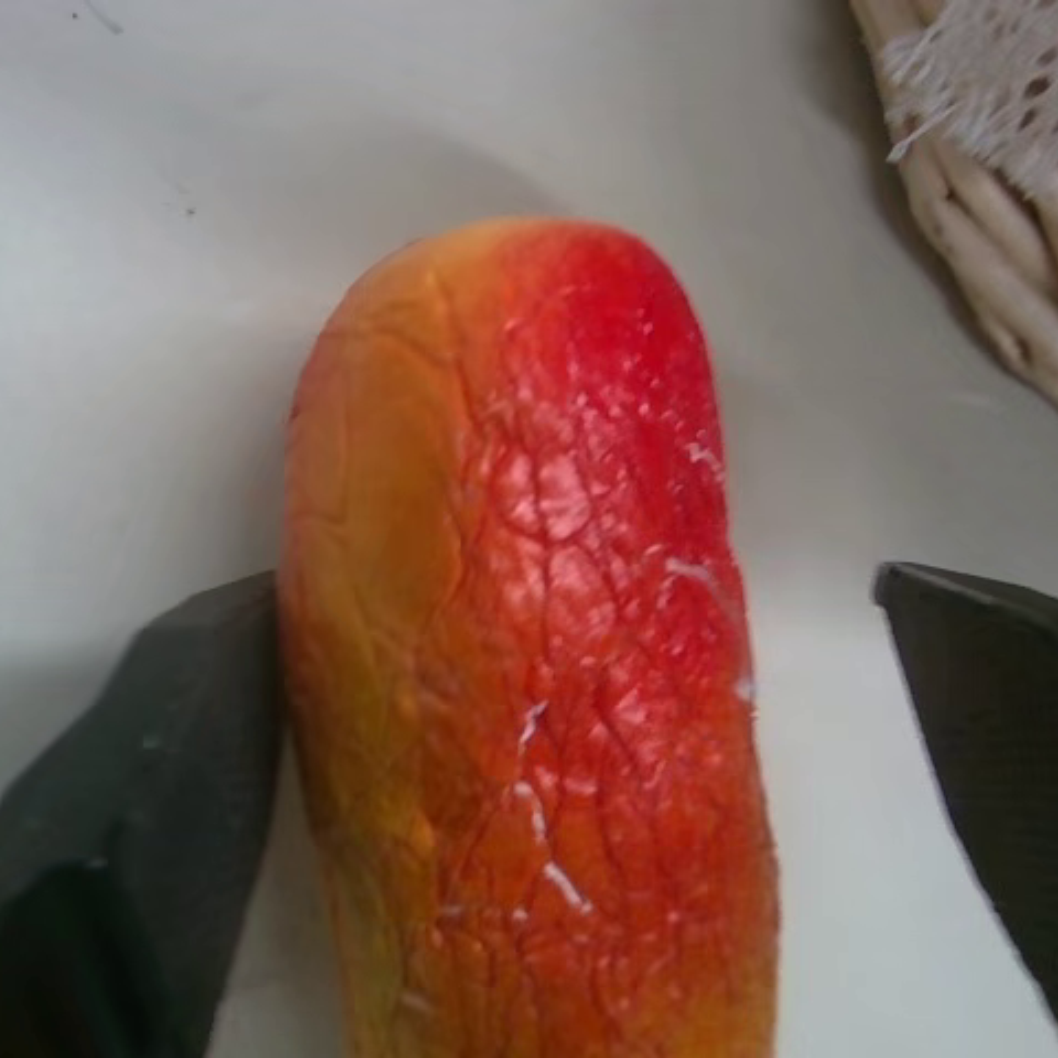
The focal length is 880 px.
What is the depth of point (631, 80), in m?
0.127
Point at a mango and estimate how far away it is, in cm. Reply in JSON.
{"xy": [530, 662], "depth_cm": 6.7}
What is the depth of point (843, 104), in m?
0.138
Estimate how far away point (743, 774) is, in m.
0.075
